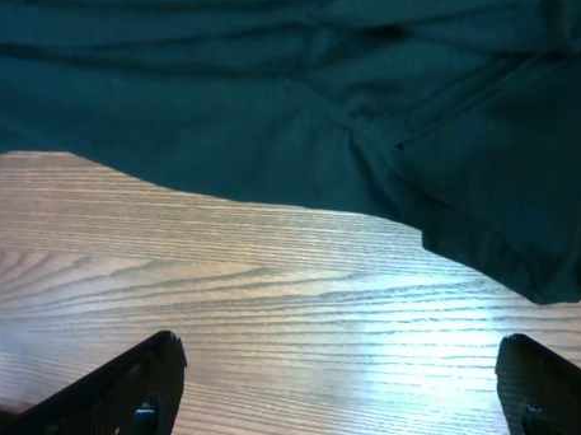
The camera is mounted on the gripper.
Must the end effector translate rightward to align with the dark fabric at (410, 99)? Yes
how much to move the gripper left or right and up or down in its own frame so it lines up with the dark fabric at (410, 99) You'd move 1.6 inches to the right and 1.0 inches up.
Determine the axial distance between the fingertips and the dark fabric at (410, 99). The dark fabric at (410, 99): 7.2 inches.
